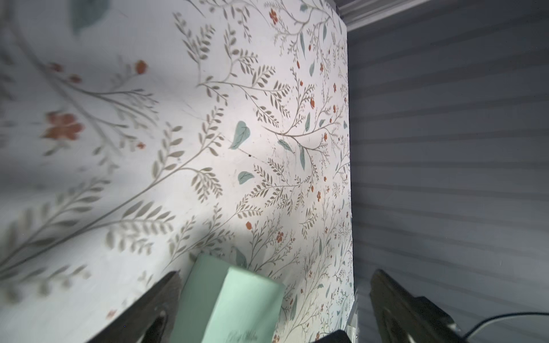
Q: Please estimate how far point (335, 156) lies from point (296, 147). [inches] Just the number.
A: 6.5
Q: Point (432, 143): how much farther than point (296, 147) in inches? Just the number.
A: 6.2
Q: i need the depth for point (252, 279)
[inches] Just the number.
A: 6.0
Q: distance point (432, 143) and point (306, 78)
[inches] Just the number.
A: 13.5
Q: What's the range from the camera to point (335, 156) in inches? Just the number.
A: 16.0
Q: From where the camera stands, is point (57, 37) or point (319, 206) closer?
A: point (57, 37)
